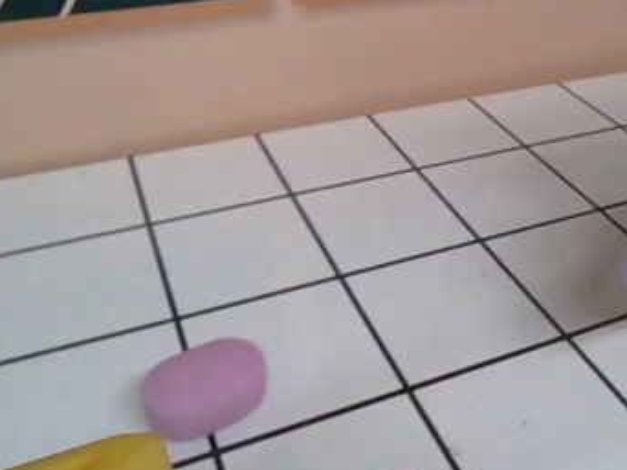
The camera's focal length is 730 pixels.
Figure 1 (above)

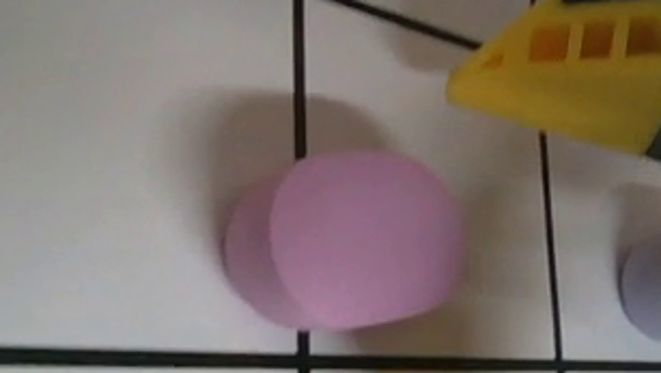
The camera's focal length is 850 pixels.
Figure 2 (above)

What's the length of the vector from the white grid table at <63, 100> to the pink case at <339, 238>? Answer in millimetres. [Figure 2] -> I'd say 66 mm.
